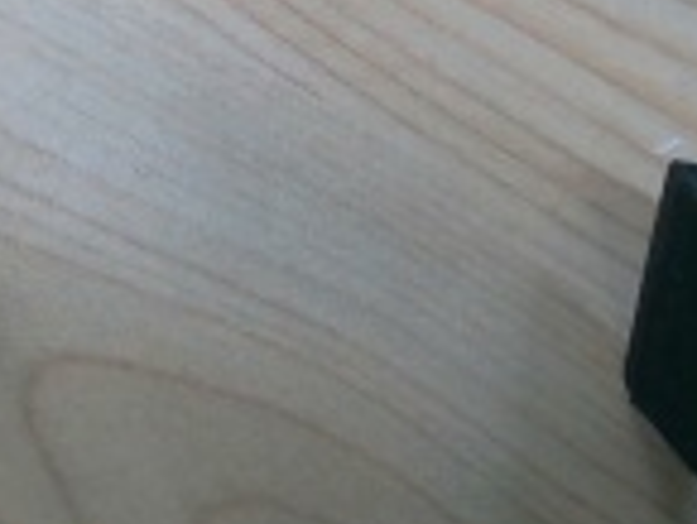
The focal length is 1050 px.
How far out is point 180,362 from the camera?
0.346 feet

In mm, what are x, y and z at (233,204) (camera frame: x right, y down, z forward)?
(-13, -6, 113)

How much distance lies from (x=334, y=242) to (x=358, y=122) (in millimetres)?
15

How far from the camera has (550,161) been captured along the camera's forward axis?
0.396ft

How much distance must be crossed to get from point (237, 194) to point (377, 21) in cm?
2.9

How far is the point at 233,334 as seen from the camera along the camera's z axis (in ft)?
0.352

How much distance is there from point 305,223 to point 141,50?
0.094 feet

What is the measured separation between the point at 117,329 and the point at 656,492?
2.10 inches

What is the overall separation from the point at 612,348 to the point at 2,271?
0.062m

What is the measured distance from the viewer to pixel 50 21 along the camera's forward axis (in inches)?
4.69

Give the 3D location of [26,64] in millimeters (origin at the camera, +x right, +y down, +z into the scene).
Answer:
(-37, -23, 117)

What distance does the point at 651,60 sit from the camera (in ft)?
0.421

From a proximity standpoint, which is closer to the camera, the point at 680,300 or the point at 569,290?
the point at 680,300

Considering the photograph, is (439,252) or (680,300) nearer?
(680,300)

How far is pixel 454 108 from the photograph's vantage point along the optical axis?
12.2 cm

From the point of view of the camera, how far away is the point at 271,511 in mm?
101

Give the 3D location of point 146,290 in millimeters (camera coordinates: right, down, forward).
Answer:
(-21, 3, 108)

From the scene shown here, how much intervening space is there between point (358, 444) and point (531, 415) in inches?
0.67

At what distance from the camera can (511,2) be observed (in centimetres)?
12.9

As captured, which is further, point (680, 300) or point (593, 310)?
point (593, 310)

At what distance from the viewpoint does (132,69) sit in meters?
0.118
